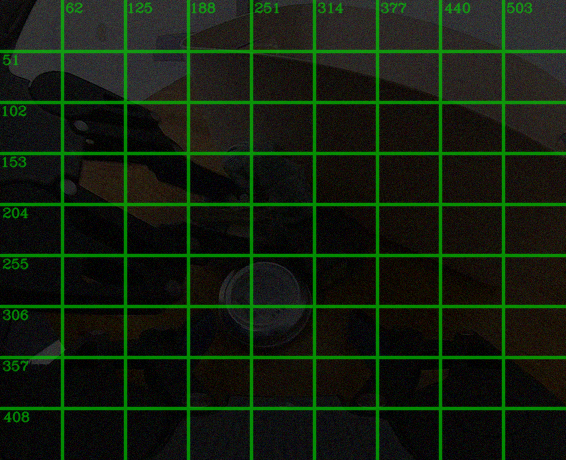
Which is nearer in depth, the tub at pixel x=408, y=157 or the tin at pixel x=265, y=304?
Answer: the tub
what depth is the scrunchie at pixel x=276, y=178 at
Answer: 7 inches
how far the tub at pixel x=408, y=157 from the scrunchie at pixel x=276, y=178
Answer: 3 inches
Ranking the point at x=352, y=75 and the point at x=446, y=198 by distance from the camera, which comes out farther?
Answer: the point at x=446, y=198
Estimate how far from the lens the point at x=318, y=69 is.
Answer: 5 inches
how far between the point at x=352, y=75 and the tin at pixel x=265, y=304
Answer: 5 inches
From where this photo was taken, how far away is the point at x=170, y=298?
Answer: 4 inches
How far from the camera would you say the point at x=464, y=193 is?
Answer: 5 inches
